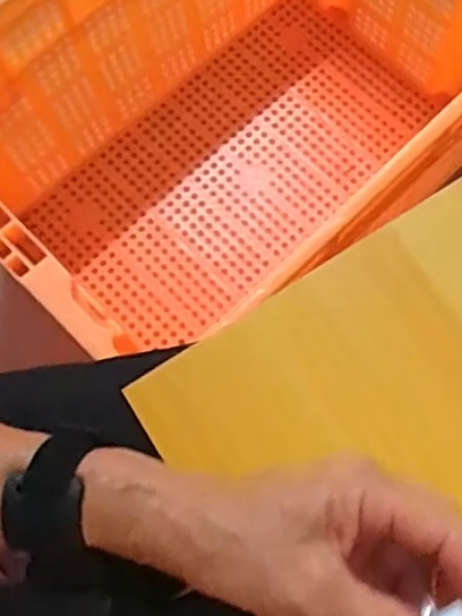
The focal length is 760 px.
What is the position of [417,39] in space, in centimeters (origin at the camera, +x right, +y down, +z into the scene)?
(23.6, -34.1, 93.3)

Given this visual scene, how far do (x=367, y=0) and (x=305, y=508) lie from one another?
0.829 m

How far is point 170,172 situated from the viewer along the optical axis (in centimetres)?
100.5

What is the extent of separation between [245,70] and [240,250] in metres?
0.266

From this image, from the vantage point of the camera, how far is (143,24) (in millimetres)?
925

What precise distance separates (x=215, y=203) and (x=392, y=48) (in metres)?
0.314

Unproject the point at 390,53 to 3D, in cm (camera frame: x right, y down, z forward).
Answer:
(21.2, -34.0, 98.7)

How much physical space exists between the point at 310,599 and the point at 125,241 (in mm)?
732

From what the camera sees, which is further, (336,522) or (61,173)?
(61,173)

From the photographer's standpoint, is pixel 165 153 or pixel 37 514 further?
pixel 165 153

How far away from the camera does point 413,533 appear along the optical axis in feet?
0.996

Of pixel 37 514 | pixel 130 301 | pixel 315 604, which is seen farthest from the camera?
pixel 130 301

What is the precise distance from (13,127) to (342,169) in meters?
0.405

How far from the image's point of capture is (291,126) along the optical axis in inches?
39.44

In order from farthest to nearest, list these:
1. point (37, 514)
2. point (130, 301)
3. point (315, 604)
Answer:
1. point (130, 301)
2. point (37, 514)
3. point (315, 604)

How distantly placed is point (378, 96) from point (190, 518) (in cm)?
81.1

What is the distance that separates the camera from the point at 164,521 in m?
0.310

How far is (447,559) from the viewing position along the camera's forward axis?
0.993ft

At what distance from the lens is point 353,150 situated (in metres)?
0.981

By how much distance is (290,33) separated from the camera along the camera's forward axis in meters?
1.046

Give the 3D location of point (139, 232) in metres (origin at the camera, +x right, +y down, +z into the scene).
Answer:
(-0.115, -0.097, 0.974)

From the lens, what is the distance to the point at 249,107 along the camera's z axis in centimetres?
101.3
